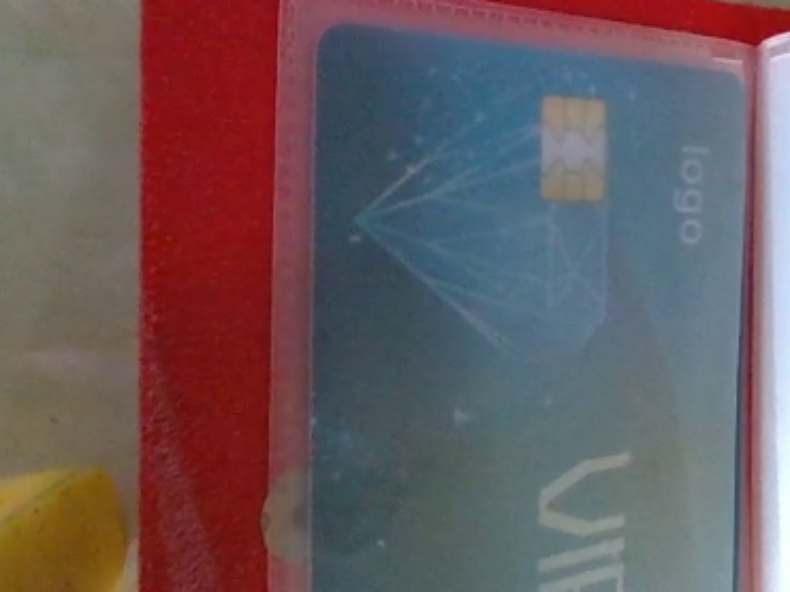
Toward which side of the photo does the card holder at x=203, y=221 have to be moved to sit in line with the gripper?
Answer:
Right
Should the teal credit card at x=524, y=370 be slid right or left to be centred horizontally, assuming the camera doesn't move?
Answer:
Left
To place the teal credit card at x=524, y=370 at the card holder at x=203, y=221, would a person move it down or up in the picture?
Answer:
Up
